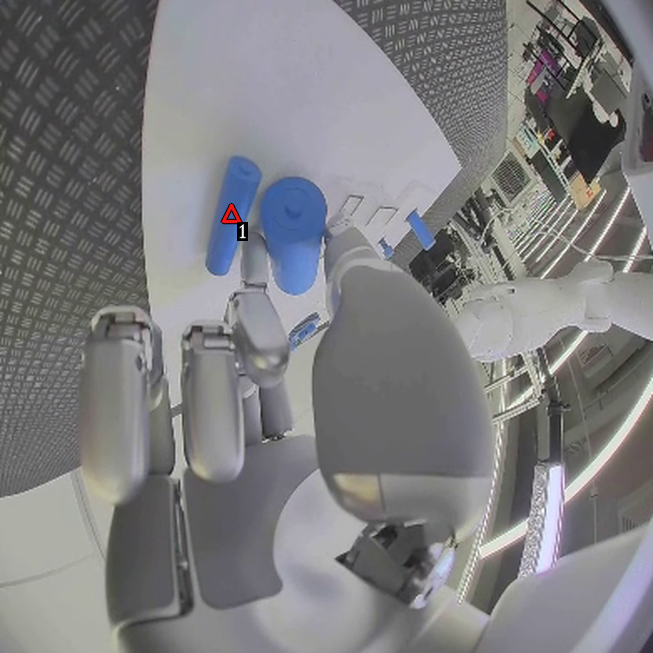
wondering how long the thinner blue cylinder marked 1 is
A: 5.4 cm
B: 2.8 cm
A
